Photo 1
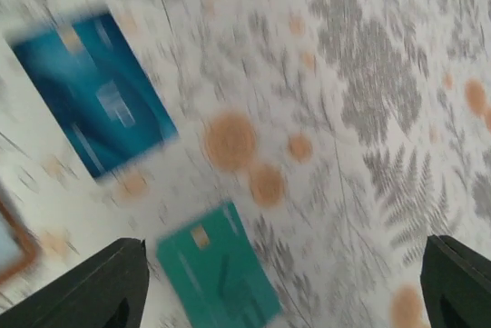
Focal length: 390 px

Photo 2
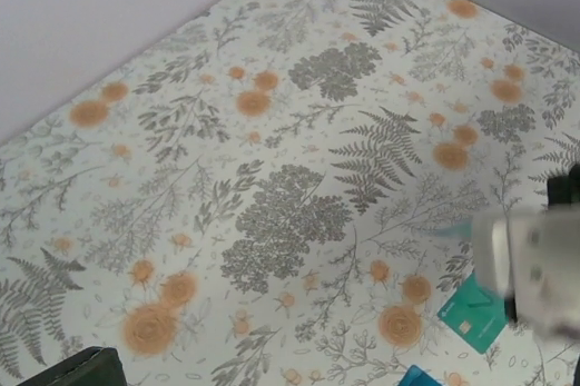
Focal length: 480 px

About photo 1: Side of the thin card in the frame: left.
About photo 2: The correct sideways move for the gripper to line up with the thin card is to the right.
